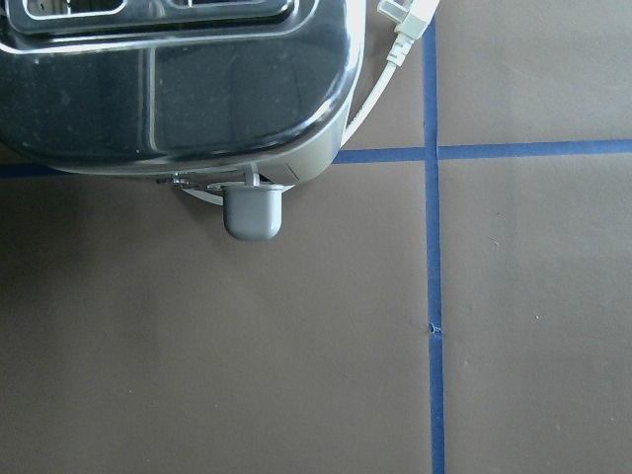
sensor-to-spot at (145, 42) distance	16.2 centimeters
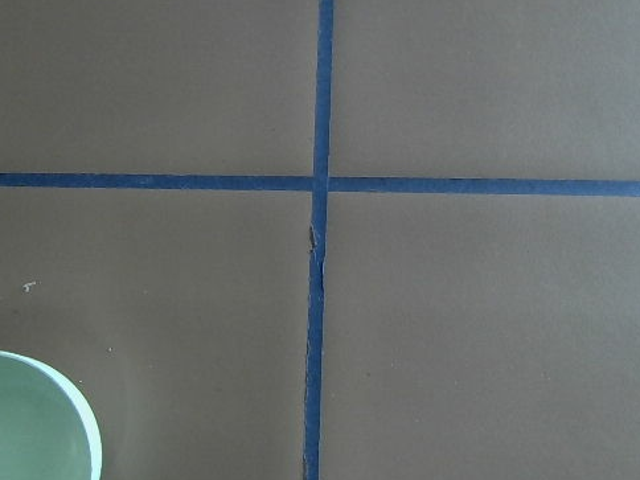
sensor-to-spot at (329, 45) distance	42.2 centimeters
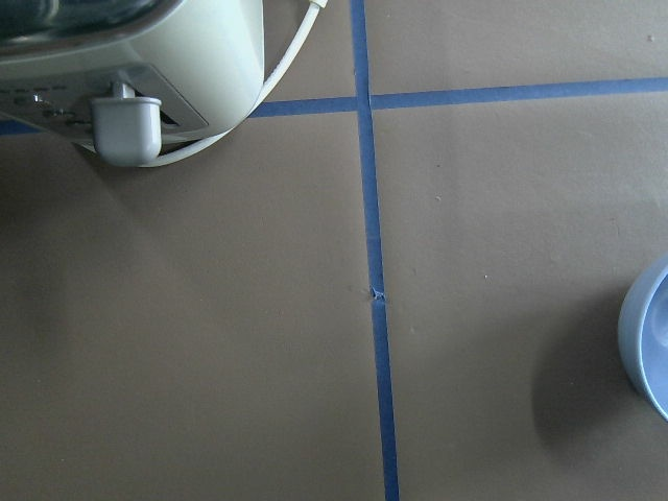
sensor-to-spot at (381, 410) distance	34.2 centimeters
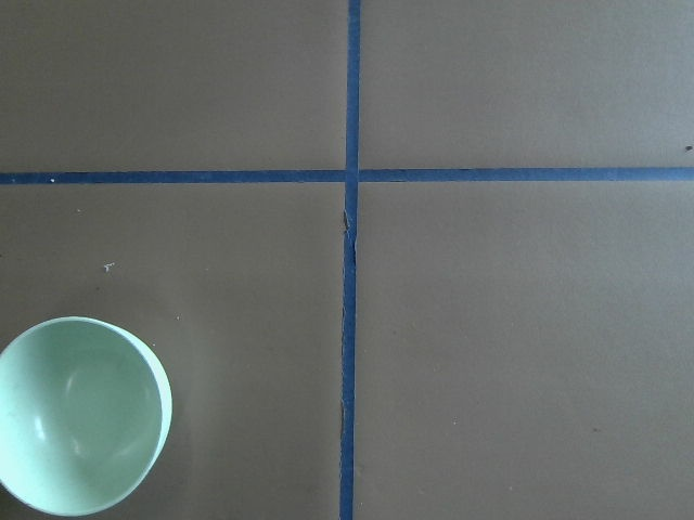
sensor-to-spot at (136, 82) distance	42.4 centimeters
